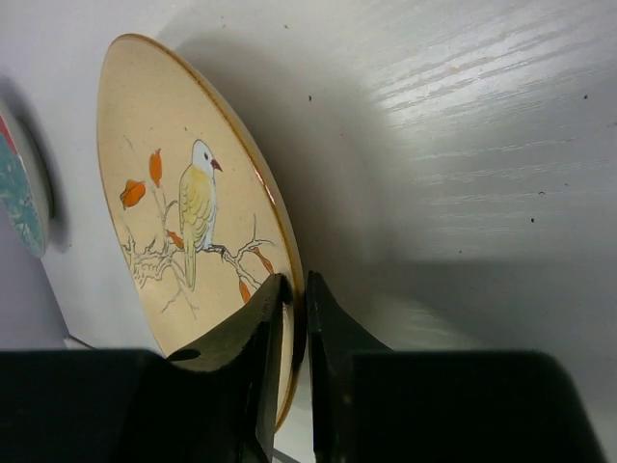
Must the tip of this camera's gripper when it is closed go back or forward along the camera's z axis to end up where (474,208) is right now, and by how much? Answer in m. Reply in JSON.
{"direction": "back", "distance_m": 0.033}

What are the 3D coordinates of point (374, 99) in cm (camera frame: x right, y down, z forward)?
(2.1, -4.5, 12.7)

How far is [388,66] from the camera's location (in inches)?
4.74

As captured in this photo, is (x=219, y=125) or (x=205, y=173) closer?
(x=219, y=125)

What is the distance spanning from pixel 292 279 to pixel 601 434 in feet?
0.340

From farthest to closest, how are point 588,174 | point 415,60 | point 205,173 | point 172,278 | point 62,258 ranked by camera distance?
1. point 62,258
2. point 172,278
3. point 205,173
4. point 415,60
5. point 588,174

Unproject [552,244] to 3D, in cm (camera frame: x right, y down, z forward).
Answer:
(6.7, 0.3, 10.4)

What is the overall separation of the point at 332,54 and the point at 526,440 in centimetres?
13.0

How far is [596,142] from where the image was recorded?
9.1 centimetres

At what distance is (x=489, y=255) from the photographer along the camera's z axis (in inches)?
4.60

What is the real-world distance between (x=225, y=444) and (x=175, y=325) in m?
0.198

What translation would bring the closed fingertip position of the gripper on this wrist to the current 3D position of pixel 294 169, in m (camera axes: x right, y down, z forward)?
(-0.002, -0.047, 0.012)

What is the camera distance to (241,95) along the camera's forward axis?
16.9 centimetres

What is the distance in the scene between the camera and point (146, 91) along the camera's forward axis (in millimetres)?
183

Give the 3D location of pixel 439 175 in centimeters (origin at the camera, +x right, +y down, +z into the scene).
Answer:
(4.1, -1.9, 12.0)

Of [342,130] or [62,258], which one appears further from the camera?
[62,258]

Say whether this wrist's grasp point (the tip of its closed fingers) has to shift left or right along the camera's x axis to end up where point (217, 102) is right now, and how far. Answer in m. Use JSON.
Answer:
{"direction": "left", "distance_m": 0.028}

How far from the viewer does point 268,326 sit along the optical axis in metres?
0.095

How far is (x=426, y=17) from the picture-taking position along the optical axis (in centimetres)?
10.9

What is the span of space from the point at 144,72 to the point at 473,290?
0.168 m

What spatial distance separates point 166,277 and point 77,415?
0.735ft

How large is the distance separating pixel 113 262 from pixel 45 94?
163 millimetres

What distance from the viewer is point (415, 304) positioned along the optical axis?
140 millimetres

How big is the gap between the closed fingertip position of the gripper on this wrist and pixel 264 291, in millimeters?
29

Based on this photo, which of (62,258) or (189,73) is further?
(62,258)

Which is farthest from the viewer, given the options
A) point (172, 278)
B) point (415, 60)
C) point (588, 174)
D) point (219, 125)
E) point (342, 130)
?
point (172, 278)

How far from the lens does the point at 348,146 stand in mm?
140
